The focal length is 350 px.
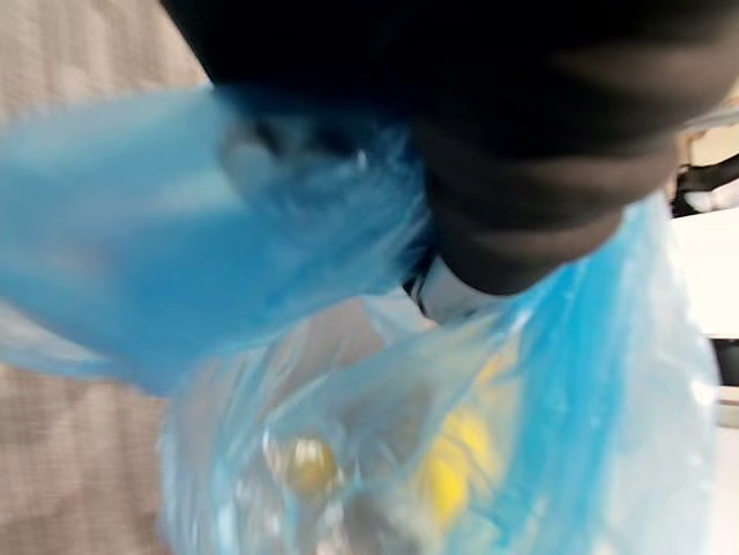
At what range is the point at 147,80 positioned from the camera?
0.58m

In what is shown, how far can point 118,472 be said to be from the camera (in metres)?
0.52

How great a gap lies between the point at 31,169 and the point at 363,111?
71mm

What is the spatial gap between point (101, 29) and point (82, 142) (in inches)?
27.99

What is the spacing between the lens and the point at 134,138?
69mm

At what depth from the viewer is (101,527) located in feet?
1.63

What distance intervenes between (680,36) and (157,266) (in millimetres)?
110

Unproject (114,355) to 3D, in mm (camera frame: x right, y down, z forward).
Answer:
(-70, 18, 92)

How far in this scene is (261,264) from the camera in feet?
0.30

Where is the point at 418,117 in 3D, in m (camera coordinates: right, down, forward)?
(0.007, -0.029, 0.060)

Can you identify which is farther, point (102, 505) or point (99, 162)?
point (102, 505)

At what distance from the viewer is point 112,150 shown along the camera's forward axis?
0.07 m

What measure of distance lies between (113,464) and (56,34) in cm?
63.6

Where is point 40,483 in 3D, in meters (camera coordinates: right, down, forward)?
(-0.451, 0.261, 0.458)

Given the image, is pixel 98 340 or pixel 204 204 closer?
pixel 204 204

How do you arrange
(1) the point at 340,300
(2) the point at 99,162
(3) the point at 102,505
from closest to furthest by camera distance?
(2) the point at 99,162 → (1) the point at 340,300 → (3) the point at 102,505

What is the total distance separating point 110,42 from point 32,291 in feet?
2.26

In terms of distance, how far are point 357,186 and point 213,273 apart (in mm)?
48

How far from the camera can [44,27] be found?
0.49 m

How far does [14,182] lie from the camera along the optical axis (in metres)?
0.07

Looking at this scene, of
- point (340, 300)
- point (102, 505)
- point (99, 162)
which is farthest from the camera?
point (102, 505)

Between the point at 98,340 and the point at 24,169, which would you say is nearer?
the point at 24,169

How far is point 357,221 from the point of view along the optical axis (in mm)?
83
